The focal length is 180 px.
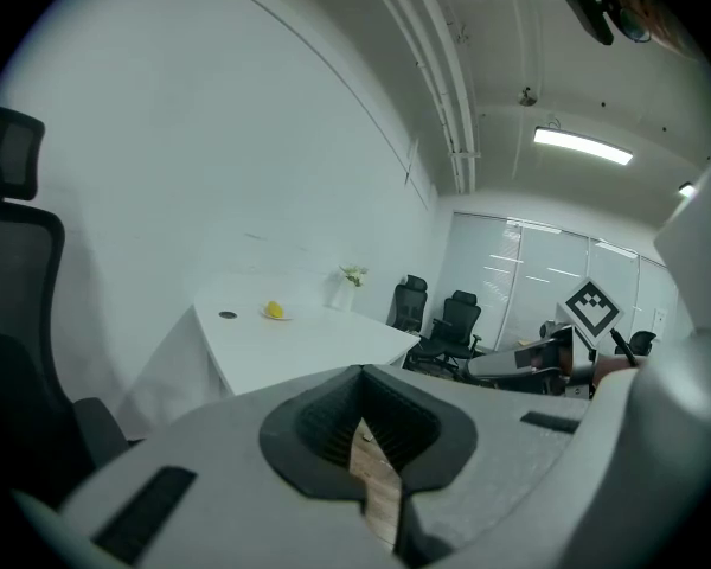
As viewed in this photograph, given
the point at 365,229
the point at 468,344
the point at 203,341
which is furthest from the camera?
the point at 468,344

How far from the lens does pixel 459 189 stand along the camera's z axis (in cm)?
251.2

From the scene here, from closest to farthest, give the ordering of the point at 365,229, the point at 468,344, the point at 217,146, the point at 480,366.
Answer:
the point at 480,366, the point at 217,146, the point at 365,229, the point at 468,344

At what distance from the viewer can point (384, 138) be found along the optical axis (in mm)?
1237

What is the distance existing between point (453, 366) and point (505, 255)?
6.116ft

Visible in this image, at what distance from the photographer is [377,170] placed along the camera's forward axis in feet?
4.214

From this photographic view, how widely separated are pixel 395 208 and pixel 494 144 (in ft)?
8.361

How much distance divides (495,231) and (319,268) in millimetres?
2826

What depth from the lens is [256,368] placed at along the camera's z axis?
0.427 metres

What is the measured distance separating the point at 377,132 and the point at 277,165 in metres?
0.958

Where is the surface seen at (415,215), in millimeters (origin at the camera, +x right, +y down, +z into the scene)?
(749, -869, 2087)

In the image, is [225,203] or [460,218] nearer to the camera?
[225,203]

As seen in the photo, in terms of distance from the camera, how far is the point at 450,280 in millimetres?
2680

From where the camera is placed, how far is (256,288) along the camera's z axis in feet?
2.666

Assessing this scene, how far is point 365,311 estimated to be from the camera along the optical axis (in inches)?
66.88

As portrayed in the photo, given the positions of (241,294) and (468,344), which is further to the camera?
(468,344)

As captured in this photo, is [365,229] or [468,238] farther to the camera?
[468,238]

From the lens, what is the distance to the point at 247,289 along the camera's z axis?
0.775 meters

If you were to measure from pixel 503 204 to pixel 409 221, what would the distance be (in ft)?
6.034

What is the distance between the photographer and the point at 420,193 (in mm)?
2070

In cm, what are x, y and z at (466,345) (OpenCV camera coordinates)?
(158.0, 88.4, 225.4)

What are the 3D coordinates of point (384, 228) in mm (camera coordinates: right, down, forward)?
(267, -520, 1590)

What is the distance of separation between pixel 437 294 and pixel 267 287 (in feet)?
8.626
